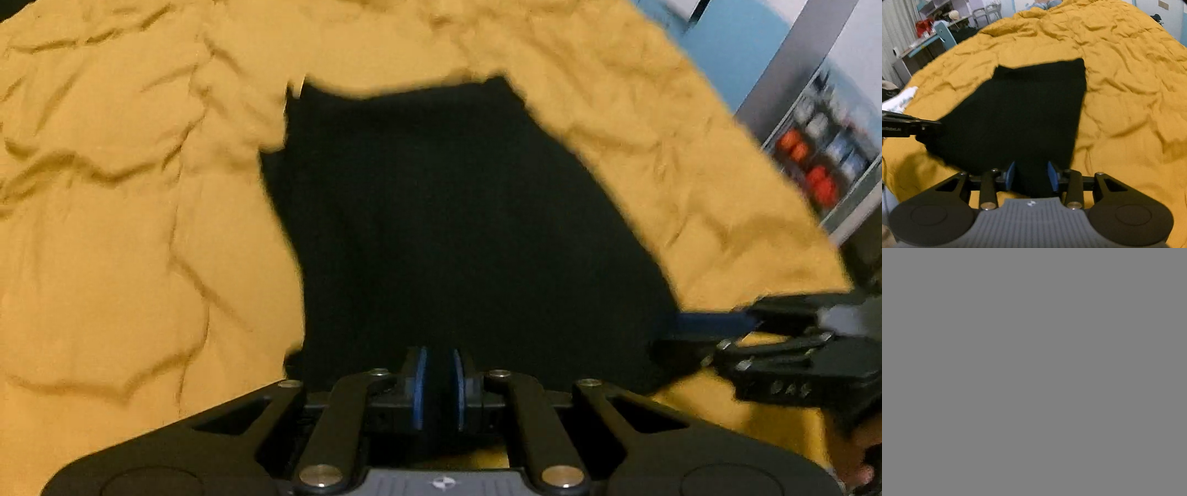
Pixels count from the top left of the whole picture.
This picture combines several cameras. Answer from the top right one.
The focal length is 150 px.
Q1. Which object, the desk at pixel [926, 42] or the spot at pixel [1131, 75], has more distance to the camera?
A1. The desk at pixel [926, 42]

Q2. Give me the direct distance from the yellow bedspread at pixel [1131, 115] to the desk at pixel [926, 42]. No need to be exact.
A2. 102 inches

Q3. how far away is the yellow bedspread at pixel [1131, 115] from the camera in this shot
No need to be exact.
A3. 9 inches

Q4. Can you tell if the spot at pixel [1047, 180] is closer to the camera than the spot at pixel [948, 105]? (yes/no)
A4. Yes

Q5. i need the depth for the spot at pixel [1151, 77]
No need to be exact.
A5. 12 inches

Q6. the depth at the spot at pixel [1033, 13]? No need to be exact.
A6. 36 inches

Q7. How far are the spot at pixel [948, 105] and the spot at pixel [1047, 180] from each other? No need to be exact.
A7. 14 inches

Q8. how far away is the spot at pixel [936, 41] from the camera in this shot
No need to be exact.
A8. 82 inches

